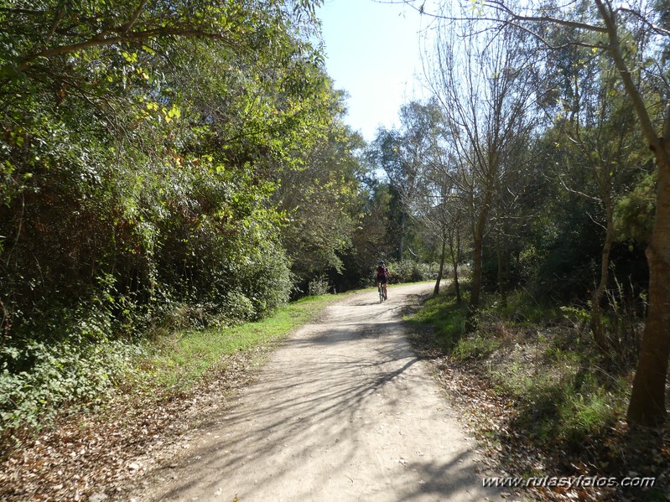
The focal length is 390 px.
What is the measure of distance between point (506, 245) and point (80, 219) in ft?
48.4

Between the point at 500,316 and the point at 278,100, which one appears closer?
the point at 500,316

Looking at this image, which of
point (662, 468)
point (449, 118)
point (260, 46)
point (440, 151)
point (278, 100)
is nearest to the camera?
point (662, 468)

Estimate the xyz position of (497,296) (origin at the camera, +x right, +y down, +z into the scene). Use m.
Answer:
(6.07, 1.69, 14.54)

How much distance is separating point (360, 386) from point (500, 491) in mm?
3096

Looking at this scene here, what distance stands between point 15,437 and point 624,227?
1079 centimetres

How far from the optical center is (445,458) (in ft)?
13.7

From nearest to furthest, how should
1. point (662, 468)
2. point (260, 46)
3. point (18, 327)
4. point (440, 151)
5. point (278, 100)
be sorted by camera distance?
point (662, 468)
point (18, 327)
point (260, 46)
point (440, 151)
point (278, 100)

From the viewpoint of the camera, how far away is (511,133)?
9.81 m

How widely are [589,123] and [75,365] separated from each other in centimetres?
1049

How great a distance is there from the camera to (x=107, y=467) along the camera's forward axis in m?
4.20

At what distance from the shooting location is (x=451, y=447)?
14.5 ft

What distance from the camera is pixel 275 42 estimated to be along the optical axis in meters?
6.59

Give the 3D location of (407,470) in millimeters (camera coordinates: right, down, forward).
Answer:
(732, 2203, 3906)

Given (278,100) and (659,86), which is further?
(278,100)

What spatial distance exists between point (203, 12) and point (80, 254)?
182 inches

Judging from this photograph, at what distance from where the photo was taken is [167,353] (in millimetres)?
8203

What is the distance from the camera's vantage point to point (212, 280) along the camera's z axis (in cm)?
1200

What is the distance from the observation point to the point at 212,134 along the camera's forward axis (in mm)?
10656

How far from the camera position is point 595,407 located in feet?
14.9

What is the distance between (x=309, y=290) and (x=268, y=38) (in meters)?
21.1

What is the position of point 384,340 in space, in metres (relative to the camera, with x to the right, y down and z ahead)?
(1.33, 2.41, 10.46)

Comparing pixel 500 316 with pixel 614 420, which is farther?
pixel 500 316
